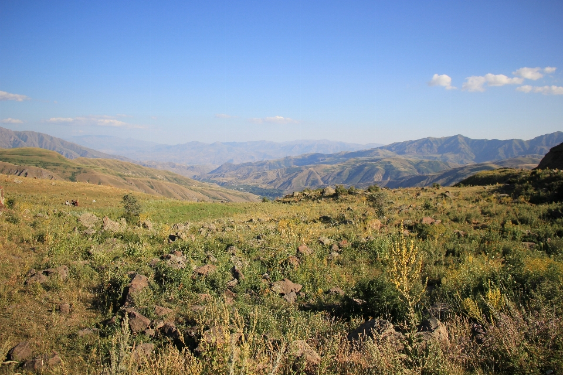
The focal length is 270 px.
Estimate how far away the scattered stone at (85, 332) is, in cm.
560.2
